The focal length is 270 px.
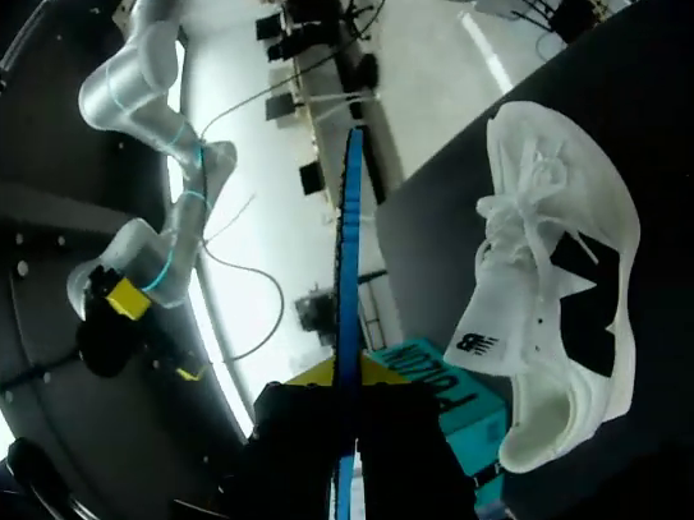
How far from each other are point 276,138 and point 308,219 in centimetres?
113.3

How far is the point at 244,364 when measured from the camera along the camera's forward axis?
316.5 cm

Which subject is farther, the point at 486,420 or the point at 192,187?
the point at 192,187

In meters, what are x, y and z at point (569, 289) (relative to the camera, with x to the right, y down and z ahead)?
(0.133, 0.018, 0.120)

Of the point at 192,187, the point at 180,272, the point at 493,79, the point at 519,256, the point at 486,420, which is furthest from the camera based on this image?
the point at 493,79

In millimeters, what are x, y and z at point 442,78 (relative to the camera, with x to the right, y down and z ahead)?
(595, -1132, 1331)

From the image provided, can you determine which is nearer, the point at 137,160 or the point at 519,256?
the point at 519,256

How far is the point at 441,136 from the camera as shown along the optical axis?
1.620m

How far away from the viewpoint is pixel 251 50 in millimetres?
2960

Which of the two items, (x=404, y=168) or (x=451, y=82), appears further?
(x=404, y=168)

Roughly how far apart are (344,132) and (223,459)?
188.65 inches

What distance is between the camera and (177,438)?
218.3 cm

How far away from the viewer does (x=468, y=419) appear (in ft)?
1.056

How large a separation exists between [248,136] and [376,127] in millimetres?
1624

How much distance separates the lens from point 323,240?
10.345 ft

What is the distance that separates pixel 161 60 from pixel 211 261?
10.449 ft

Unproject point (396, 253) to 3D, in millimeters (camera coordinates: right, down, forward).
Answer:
(139, -18, 744)

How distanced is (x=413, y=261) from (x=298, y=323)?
2757 millimetres

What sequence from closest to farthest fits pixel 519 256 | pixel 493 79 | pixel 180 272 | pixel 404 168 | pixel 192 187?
pixel 519 256 < pixel 180 272 < pixel 192 187 < pixel 493 79 < pixel 404 168

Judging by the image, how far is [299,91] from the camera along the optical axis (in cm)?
280.8

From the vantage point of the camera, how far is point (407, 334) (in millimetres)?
840

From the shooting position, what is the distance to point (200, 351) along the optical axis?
278.3cm

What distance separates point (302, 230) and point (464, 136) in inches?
115.29
